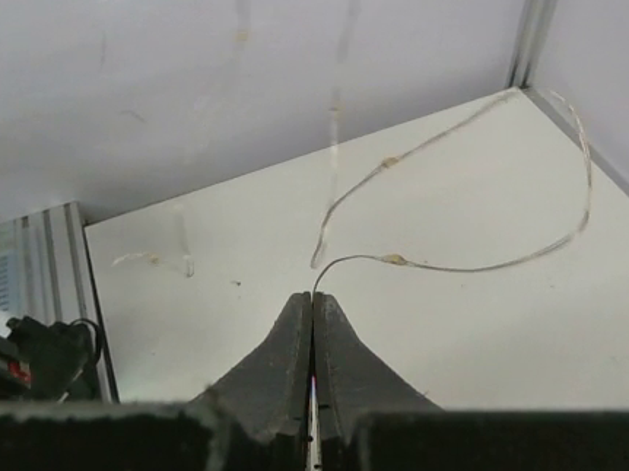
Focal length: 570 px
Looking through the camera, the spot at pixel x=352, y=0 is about 75.2 centimetres away.
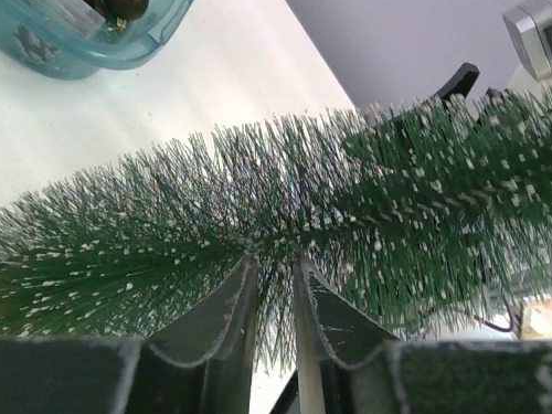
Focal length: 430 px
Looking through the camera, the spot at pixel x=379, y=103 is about 84.9 centimetres away.
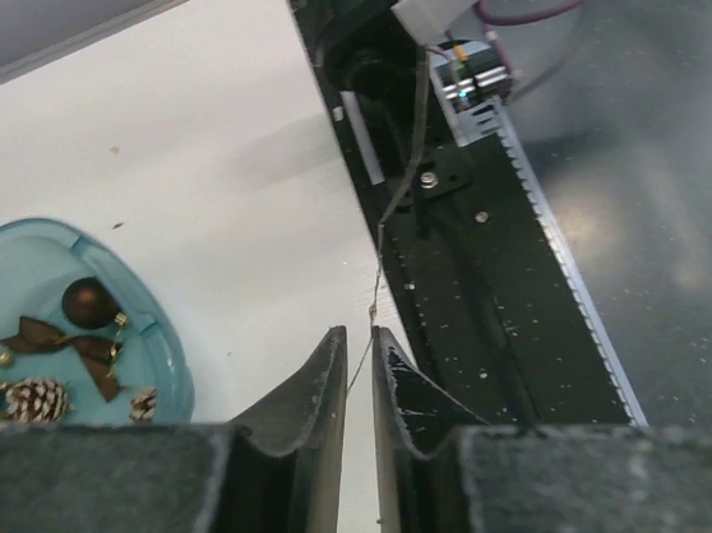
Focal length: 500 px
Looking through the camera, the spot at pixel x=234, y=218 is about 47.1 centimetres away.
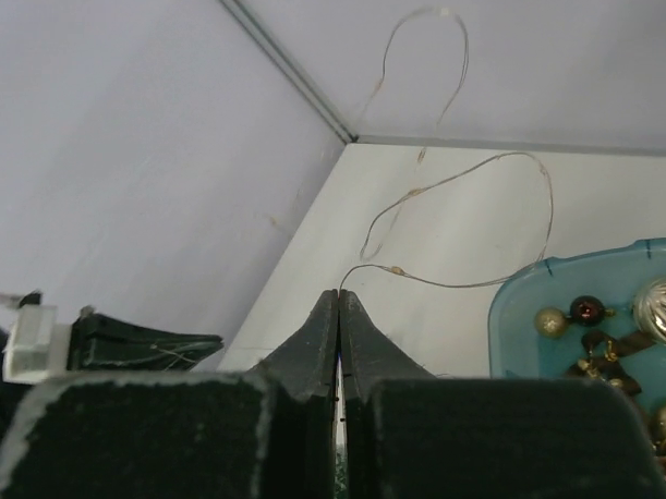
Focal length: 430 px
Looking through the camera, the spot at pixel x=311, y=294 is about 82.6 centimetres away.
